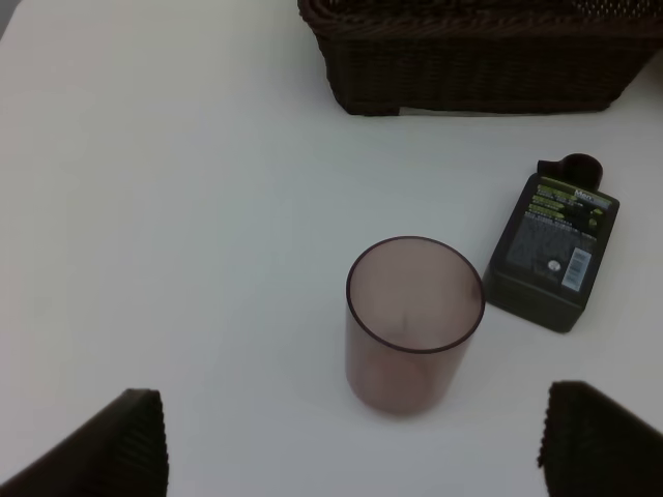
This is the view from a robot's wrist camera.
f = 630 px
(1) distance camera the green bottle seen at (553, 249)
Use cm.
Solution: The green bottle seen at (553, 249) sits about 40 cm away.
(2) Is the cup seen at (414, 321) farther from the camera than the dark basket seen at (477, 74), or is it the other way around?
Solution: The dark basket is the more distant one.
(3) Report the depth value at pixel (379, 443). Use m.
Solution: Estimated at 0.35 m.
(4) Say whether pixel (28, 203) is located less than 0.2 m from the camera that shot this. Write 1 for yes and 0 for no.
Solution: 0
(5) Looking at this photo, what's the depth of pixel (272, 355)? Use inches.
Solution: That's 15 in.
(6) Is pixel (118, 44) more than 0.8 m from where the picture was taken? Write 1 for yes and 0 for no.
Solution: 0
